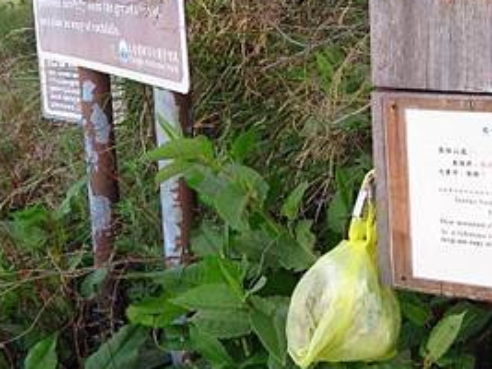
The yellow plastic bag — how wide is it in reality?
0.4 ft

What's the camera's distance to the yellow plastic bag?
4.1 ft

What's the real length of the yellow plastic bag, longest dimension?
0.8 ft

